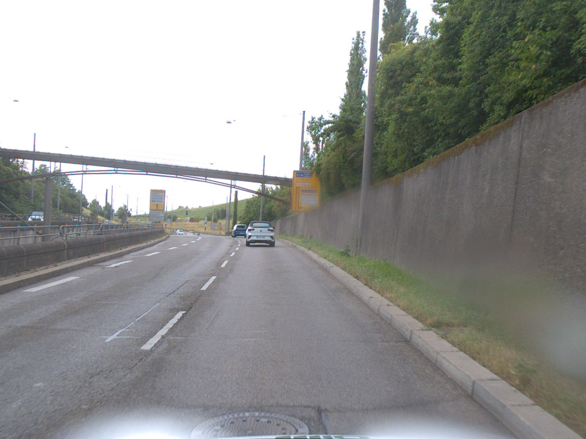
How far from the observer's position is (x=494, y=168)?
9.64 meters

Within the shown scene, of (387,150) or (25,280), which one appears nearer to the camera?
(25,280)

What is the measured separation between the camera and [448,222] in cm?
1174

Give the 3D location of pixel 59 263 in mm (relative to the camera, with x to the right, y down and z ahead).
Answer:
(-6494, 1165, 16463)

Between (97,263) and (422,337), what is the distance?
1408 cm

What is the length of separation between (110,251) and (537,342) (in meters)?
19.5

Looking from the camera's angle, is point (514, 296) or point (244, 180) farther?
point (244, 180)

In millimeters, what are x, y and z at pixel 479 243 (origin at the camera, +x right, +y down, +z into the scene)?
(3111, 384, 9846)

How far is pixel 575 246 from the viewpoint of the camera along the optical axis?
6.76m

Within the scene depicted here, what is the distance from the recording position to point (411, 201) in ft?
49.1

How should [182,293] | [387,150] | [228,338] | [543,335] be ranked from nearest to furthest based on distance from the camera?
[543,335], [228,338], [182,293], [387,150]

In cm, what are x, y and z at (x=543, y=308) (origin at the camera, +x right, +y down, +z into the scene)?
(309, 105, 733)

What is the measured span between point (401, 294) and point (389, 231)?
6677 millimetres

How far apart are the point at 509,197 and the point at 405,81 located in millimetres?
11167

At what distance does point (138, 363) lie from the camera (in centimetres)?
629

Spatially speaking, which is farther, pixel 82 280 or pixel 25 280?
pixel 82 280

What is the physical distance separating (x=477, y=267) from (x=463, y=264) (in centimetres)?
68

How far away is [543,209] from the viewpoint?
772 cm

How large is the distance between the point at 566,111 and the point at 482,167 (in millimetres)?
2819

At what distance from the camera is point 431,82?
16005mm

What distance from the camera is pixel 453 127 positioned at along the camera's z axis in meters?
16.6

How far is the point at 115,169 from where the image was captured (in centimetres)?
6729

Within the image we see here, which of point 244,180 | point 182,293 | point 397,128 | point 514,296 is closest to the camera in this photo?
point 514,296
